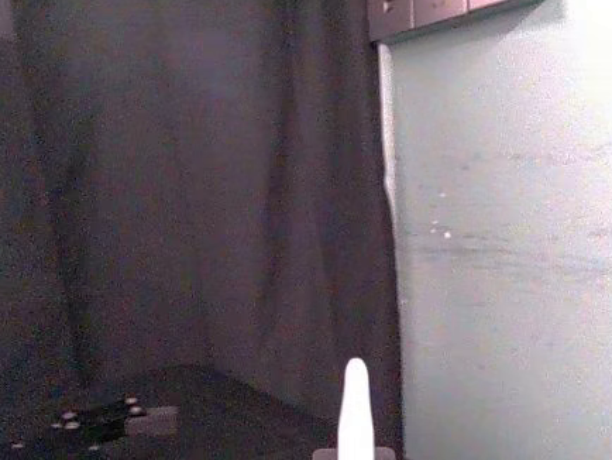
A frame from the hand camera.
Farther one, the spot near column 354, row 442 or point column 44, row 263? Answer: point column 44, row 263
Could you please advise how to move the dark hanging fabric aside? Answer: Slide it gently by its edge
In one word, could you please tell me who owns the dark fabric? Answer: Unknown
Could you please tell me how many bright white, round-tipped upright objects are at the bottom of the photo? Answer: Just one
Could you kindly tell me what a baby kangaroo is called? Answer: A baby kangaroo is called a joey.
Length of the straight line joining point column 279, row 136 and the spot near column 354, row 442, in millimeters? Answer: 739 mm
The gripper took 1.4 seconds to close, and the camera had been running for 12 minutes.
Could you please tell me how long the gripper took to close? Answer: 1.4 seconds
